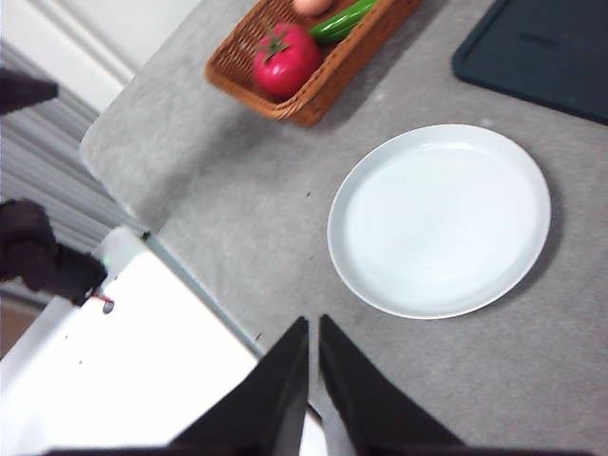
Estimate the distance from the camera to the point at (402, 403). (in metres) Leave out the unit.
0.08

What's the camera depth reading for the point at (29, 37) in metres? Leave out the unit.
1.28

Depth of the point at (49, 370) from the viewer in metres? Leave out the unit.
0.52

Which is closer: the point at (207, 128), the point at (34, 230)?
point at (34, 230)

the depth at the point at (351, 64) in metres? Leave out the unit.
0.48

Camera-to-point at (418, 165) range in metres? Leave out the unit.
0.41

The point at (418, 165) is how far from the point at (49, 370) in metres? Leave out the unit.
0.49

